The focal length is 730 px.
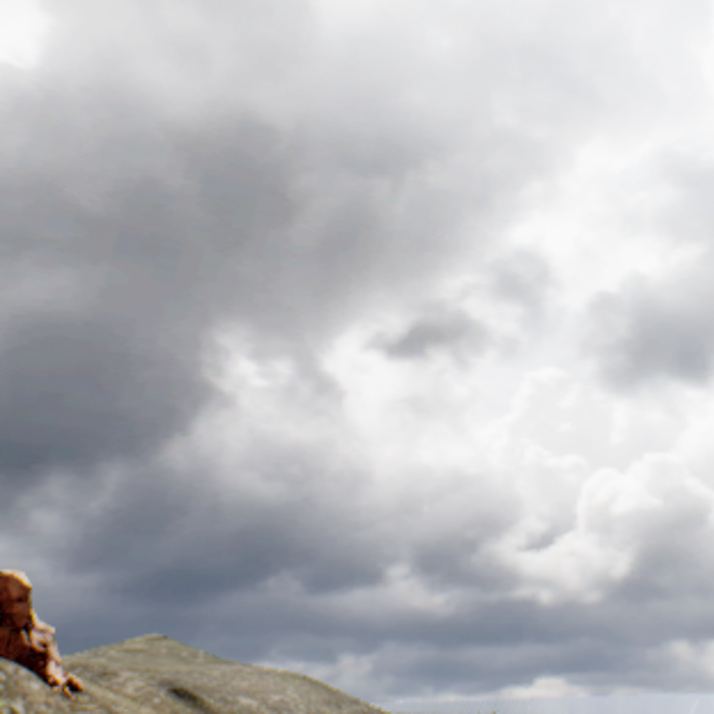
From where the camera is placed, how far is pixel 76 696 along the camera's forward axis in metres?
76.5

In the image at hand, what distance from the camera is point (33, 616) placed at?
79.0 meters

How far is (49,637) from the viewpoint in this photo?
8099 centimetres

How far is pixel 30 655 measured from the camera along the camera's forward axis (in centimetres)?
7880

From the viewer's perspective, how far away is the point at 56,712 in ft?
238
